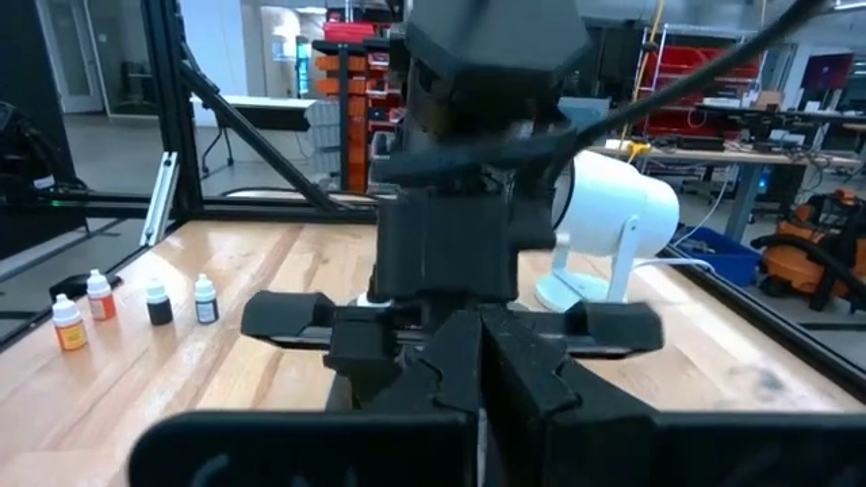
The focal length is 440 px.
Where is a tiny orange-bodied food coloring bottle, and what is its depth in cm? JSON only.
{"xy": [68, 317], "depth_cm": 36.8}
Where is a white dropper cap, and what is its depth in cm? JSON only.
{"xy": [206, 292], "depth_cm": 41.7}
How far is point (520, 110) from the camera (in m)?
0.172
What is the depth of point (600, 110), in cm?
216.9
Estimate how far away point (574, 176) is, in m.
0.392
